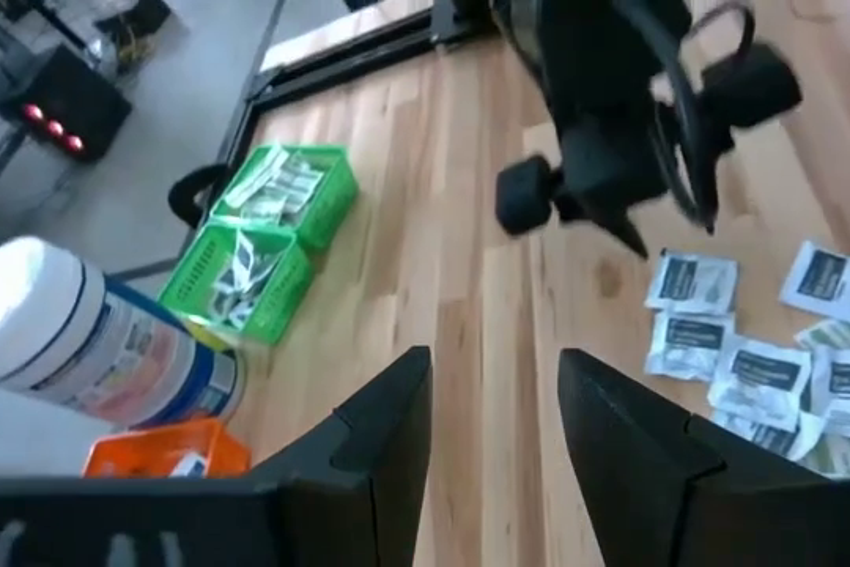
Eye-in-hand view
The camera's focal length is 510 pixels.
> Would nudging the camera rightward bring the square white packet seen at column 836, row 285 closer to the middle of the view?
yes
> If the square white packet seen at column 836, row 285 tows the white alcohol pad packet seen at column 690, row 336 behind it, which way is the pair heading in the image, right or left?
right
